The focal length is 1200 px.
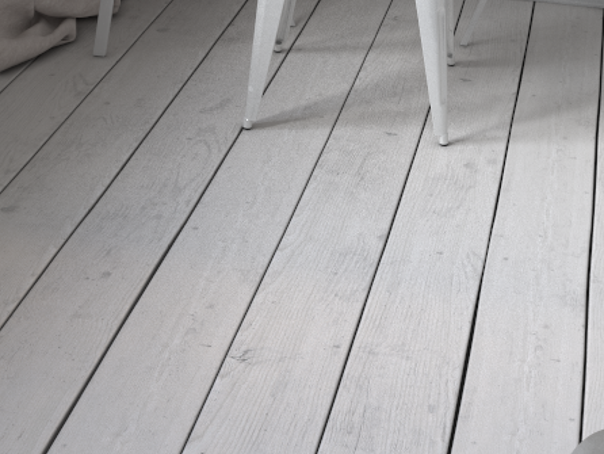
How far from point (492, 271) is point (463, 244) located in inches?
3.6

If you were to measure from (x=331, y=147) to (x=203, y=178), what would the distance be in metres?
0.27

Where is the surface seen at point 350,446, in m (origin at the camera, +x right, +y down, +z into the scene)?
(0.06, 0.30, 1.60)

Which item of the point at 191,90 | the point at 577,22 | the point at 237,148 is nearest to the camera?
the point at 237,148

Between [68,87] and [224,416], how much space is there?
1122mm

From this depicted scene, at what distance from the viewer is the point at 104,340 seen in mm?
1799

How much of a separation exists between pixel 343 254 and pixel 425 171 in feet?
1.11

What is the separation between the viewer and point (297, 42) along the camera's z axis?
279 cm

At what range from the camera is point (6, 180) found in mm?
2211

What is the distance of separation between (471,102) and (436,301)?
76cm

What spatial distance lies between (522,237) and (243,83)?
80 centimetres

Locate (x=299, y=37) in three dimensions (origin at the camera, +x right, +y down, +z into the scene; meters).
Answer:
(0.00, -0.43, 2.81)

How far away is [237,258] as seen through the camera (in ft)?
6.56

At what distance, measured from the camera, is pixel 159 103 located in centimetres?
250

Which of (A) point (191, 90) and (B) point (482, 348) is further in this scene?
(A) point (191, 90)

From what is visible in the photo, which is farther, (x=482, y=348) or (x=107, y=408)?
(x=482, y=348)

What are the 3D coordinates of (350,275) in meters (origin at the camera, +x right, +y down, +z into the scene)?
(0.08, 0.08, 1.96)

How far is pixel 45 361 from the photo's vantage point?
1756 millimetres

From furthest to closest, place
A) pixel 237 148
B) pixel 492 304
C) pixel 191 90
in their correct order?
pixel 191 90
pixel 237 148
pixel 492 304

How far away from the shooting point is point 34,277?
76.5 inches

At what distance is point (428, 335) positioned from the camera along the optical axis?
1.82 metres

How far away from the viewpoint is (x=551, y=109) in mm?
2516

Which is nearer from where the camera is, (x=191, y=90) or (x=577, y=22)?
(x=191, y=90)
